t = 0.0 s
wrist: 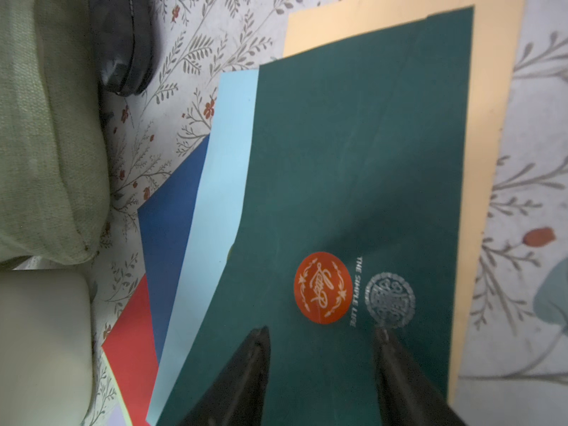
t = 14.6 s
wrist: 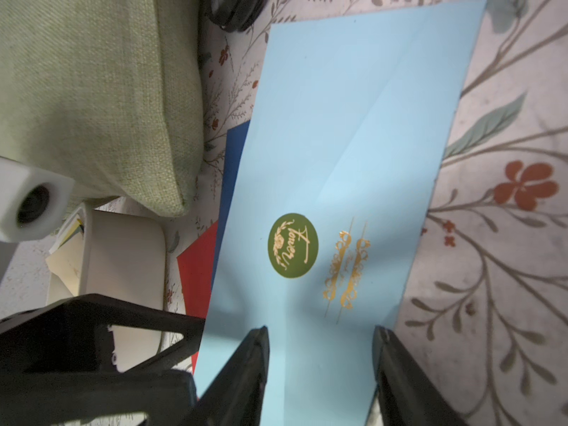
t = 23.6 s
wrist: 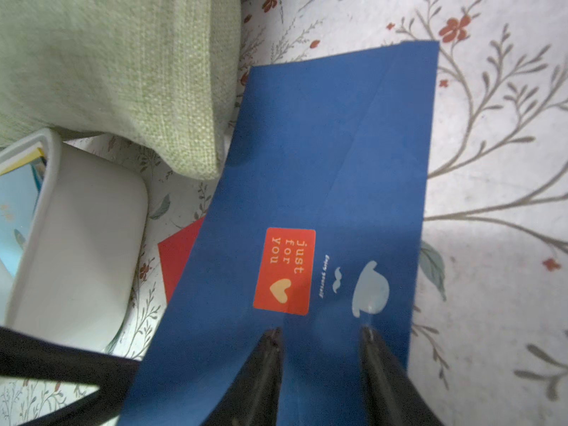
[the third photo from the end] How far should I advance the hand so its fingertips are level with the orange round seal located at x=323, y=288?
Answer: Looks like 23 mm.
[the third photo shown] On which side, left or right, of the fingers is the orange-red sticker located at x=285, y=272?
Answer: For the orange-red sticker located at x=285, y=272, it's left.
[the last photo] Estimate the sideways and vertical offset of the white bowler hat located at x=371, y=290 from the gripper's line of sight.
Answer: Approximately 22 mm to the right and 12 mm up.
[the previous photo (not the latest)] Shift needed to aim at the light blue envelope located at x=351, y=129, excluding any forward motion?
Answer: Roughly 14 mm to the right and 68 mm up.
